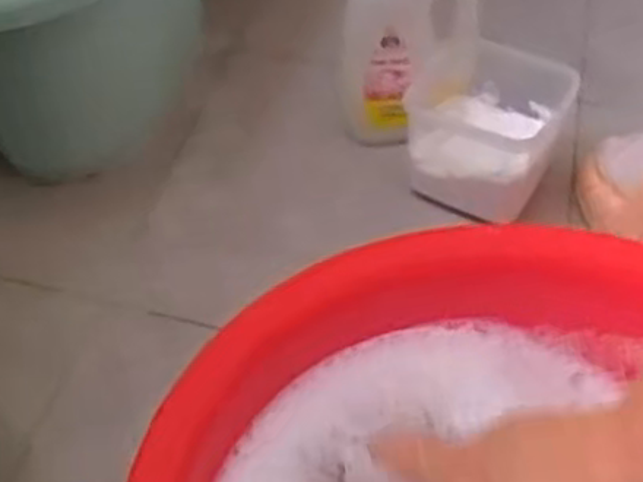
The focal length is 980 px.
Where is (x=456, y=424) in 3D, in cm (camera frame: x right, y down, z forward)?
(6.9, 9.5, 53.5)

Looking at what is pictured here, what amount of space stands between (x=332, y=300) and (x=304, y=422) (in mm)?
65

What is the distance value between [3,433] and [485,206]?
37.2cm

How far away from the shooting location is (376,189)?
2.456 feet

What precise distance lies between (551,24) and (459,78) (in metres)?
0.546

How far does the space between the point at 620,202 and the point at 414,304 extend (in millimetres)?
227

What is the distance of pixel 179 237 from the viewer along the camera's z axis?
0.704 metres

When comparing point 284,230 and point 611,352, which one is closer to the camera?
point 611,352

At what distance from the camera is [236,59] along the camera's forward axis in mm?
866

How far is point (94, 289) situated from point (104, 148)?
139 mm

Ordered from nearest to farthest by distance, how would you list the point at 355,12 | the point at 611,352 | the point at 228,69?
the point at 611,352 → the point at 355,12 → the point at 228,69

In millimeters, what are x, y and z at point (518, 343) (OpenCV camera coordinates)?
(107, 56, 568)

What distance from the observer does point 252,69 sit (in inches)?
33.83

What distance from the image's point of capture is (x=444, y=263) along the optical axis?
548 mm

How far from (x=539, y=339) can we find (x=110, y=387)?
0.262m

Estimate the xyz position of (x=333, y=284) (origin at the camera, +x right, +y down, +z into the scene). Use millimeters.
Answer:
(6, 23, 535)

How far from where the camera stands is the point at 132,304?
2.186ft

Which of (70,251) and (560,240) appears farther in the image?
(70,251)

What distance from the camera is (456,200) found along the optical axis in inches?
29.08

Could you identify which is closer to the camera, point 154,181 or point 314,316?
point 314,316

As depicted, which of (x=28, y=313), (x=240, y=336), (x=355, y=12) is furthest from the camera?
(x=355, y=12)

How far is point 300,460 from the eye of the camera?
502 mm

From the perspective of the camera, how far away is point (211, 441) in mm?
483
